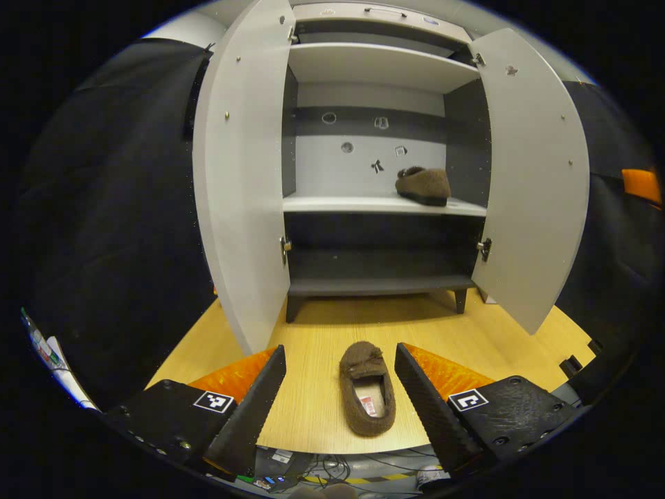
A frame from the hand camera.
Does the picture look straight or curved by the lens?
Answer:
Curved, with strong fisheye distortion
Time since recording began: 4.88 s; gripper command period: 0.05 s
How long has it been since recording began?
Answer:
It has been 4.88 s since recording began.
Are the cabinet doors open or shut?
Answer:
Both of the cabinet's doors are open.
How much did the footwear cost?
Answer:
I can't tell the price from the photo.
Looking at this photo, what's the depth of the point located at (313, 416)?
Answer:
Approximately 0.263 m.
